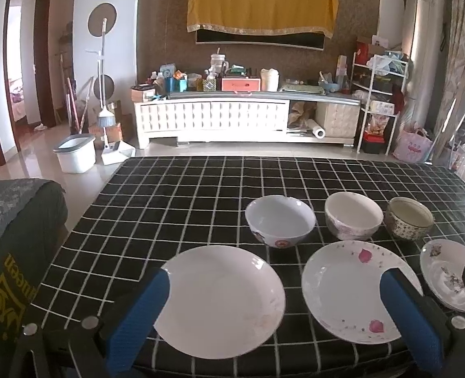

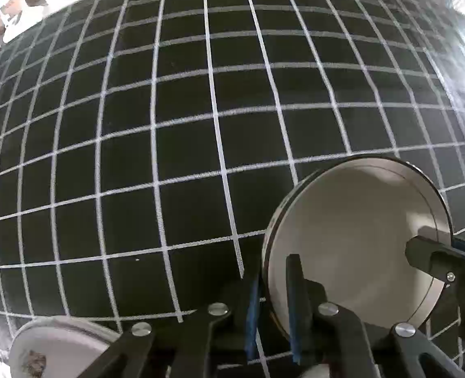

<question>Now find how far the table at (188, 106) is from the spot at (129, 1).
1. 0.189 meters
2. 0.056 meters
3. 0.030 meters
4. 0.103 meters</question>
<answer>1. 0.189 meters</answer>
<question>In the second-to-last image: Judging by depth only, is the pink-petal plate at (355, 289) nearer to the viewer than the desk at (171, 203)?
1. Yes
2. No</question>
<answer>1. Yes</answer>
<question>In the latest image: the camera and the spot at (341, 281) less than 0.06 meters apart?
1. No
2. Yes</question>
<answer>1. No</answer>
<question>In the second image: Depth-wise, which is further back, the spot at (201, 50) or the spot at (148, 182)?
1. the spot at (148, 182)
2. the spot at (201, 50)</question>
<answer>2. the spot at (201, 50)</answer>
